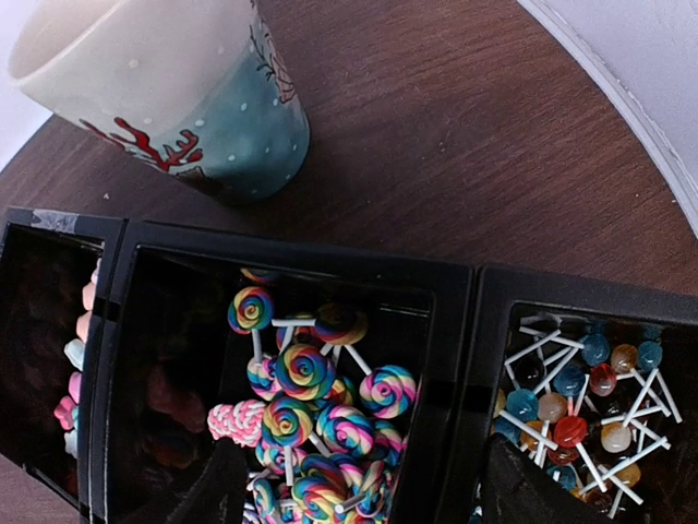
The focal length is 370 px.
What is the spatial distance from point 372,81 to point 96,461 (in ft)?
0.772

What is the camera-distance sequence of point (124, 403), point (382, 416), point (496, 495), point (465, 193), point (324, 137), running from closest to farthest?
point (496, 495) → point (124, 403) → point (382, 416) → point (465, 193) → point (324, 137)

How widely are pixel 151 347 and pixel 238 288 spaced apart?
0.205 feet

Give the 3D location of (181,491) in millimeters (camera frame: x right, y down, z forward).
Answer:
(-37, 50, 62)

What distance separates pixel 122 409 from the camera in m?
0.112

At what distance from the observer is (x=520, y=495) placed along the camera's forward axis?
6.5 cm

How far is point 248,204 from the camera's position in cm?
19.7

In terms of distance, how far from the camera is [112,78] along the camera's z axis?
8.0cm

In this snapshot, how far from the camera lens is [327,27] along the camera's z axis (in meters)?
0.221

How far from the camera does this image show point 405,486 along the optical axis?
0.084 m

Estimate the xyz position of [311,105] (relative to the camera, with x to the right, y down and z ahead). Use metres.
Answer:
(-0.026, -0.092, 0.208)

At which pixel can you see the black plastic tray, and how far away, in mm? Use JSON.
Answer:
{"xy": [296, 263], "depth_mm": 103}

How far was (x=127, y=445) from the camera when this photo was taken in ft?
0.373

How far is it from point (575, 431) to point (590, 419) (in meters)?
0.015

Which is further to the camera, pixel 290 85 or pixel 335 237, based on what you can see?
pixel 335 237

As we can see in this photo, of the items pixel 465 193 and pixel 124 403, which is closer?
pixel 124 403

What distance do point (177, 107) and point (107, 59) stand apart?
0.106ft

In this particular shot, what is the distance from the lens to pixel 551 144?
0.174 meters
